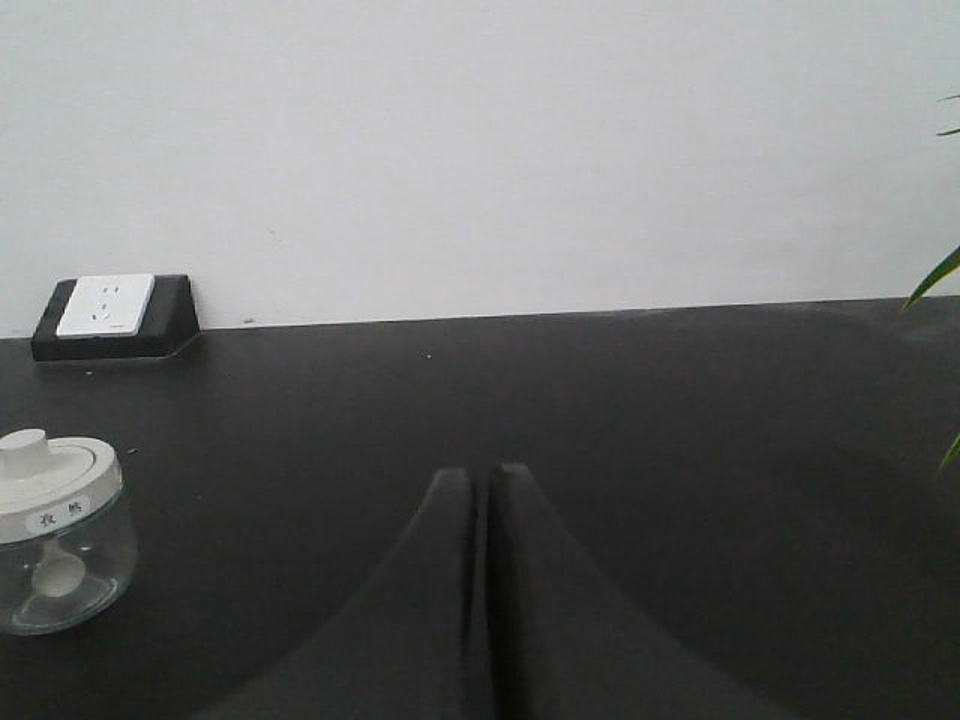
For the socket at (108, 303), the width is 88 millimeters.
Weighing the socket at (108, 303) against the lid for camera distance, the nearer is the lid.
